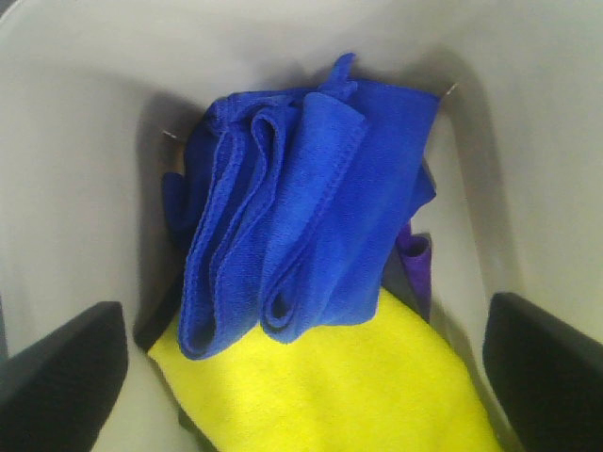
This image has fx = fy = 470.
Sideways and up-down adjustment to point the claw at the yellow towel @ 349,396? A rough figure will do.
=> right by 33 millimetres; down by 147 millimetres
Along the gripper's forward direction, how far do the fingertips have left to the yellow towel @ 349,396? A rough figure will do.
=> 137 millimetres
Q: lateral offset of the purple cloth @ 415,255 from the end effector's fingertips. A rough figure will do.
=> right by 88 millimetres
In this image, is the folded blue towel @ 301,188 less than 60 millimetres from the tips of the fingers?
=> no
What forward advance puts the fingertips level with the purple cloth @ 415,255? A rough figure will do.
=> 211 millimetres
